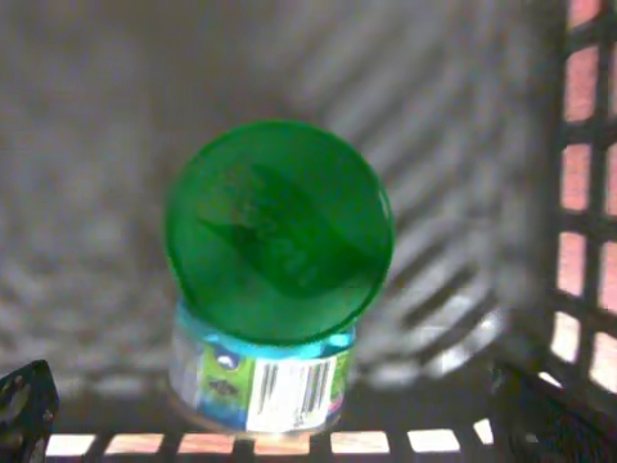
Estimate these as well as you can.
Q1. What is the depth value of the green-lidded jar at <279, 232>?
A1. Roughly 125 millimeters

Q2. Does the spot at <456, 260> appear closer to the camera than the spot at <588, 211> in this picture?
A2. No

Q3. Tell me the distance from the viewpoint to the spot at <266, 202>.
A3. Roughly 124 millimeters

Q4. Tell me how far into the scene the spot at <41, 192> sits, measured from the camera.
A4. Roughly 200 millimeters

